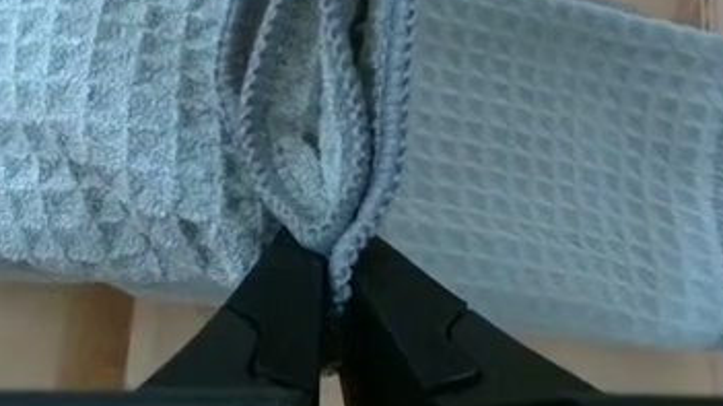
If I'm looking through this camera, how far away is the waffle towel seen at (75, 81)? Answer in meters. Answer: The distance from the camera to the waffle towel seen at (75, 81) is 0.120 m.
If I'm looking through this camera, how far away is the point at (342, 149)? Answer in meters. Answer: The distance from the camera to the point at (342, 149) is 0.104 m.
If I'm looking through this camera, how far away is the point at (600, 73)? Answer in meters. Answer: The distance from the camera to the point at (600, 73) is 0.207 m.
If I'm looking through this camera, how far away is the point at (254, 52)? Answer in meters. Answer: The distance from the camera to the point at (254, 52) is 0.112 m.
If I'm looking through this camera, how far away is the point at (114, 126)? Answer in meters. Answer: The distance from the camera to the point at (114, 126) is 0.119 m.
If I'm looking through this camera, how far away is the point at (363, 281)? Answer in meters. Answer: The distance from the camera to the point at (363, 281) is 0.084 m.
